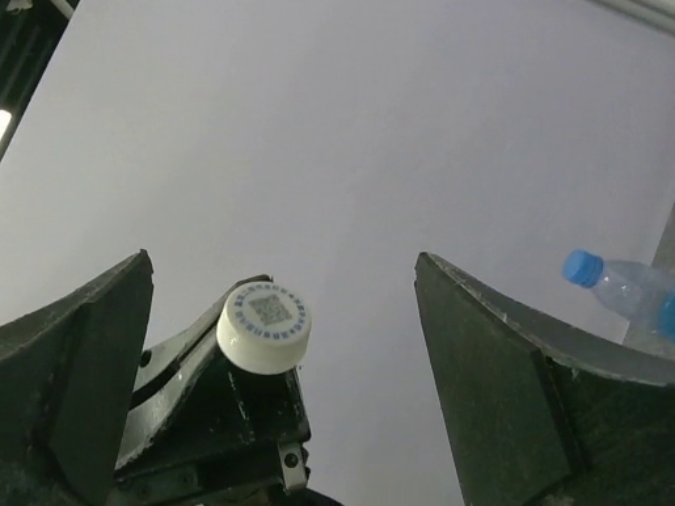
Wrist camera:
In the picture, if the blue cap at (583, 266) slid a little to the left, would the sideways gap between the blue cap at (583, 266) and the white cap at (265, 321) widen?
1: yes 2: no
2

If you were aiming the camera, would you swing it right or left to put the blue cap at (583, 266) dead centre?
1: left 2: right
2

